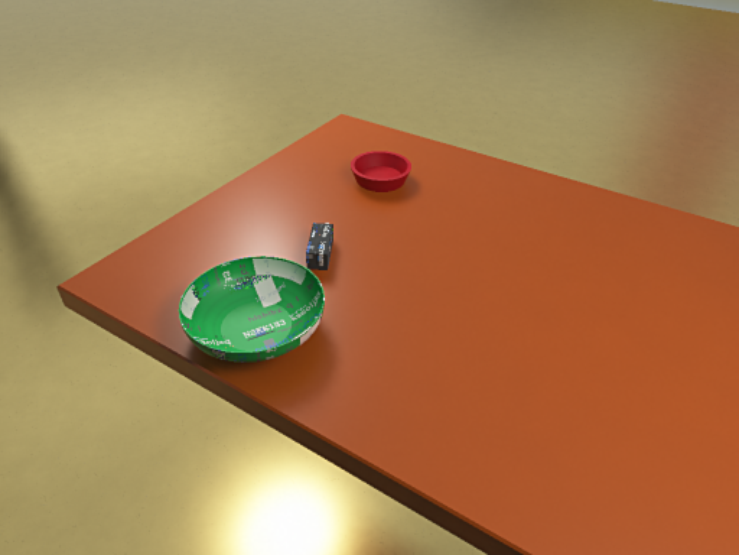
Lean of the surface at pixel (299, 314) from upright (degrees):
66
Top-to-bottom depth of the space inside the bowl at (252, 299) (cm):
3
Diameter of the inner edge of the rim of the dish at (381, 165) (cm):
7
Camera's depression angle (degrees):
40
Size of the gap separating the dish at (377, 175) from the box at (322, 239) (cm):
11
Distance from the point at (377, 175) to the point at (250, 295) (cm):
27
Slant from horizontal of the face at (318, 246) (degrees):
2
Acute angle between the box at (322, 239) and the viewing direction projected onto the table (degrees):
2
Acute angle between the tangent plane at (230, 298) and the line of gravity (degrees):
64
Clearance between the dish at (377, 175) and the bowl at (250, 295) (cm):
20
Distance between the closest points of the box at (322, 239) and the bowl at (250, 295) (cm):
3
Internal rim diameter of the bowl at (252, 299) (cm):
13
